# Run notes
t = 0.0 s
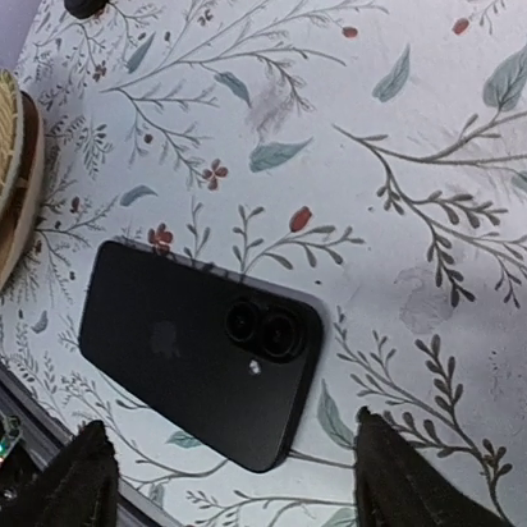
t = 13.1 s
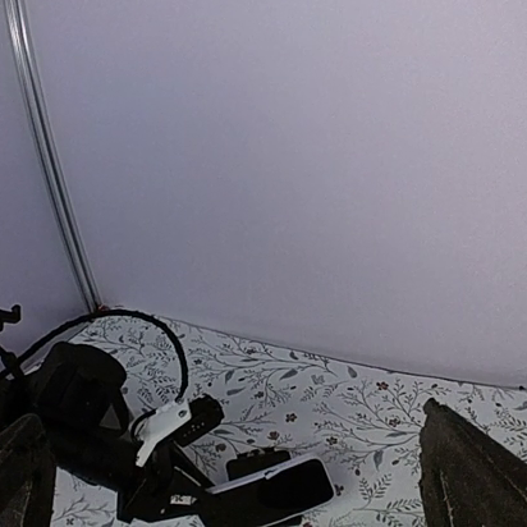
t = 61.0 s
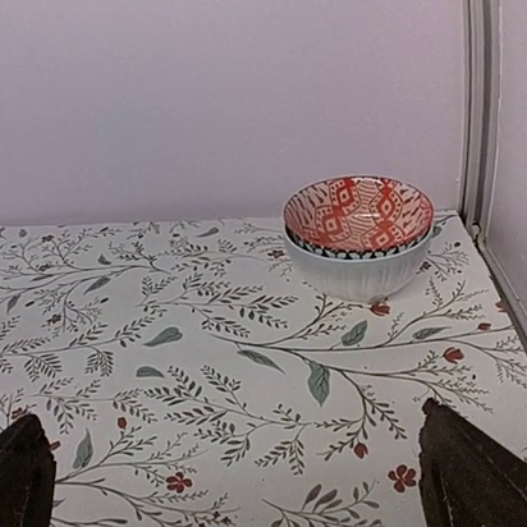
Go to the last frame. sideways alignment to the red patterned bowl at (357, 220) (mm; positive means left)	-113
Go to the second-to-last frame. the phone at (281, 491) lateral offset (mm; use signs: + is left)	-55
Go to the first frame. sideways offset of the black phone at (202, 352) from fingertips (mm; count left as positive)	13
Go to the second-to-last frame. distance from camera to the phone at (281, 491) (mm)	396
